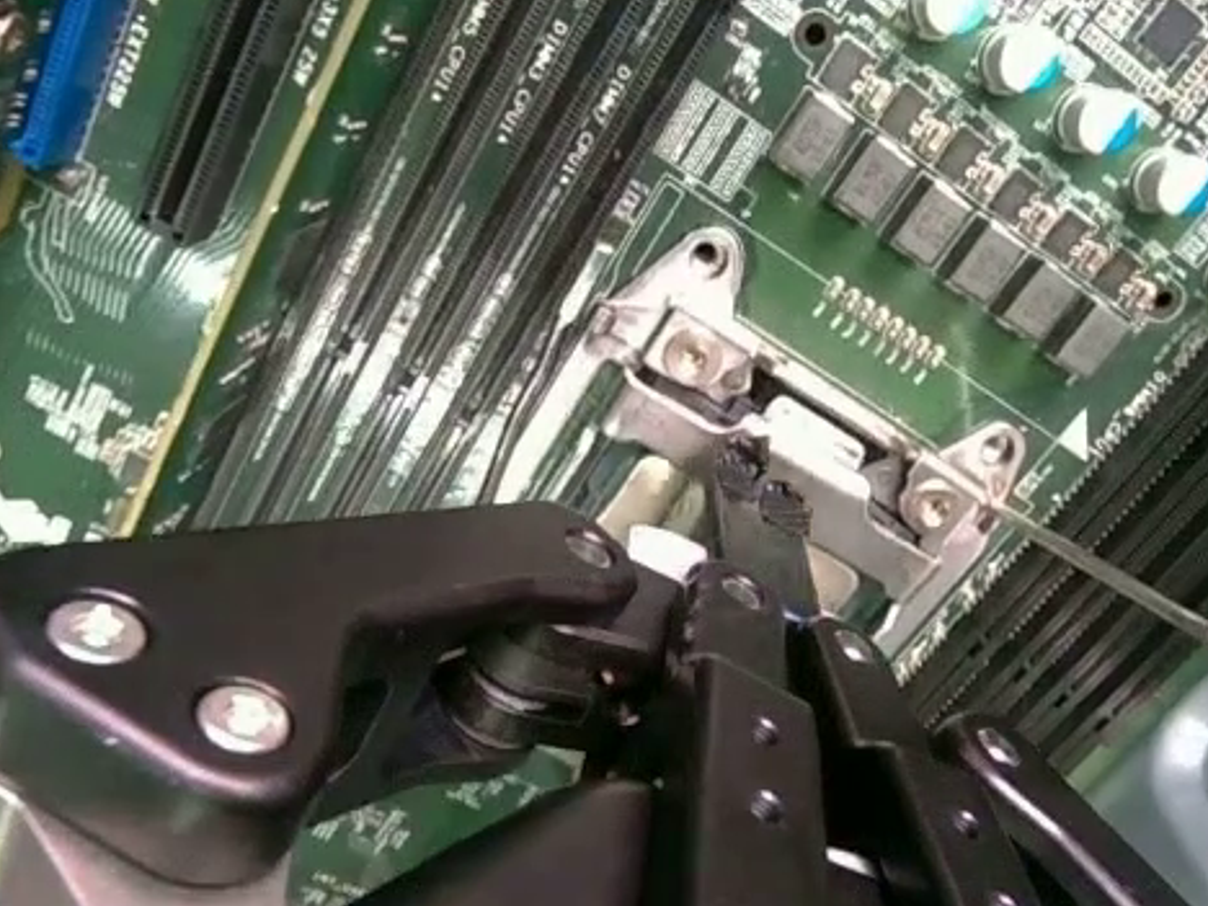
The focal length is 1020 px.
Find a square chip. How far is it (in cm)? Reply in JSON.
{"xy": [878, 176], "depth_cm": 13.9}
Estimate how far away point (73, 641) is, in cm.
6.7
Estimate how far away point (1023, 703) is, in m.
0.188
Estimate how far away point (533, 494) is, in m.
0.167
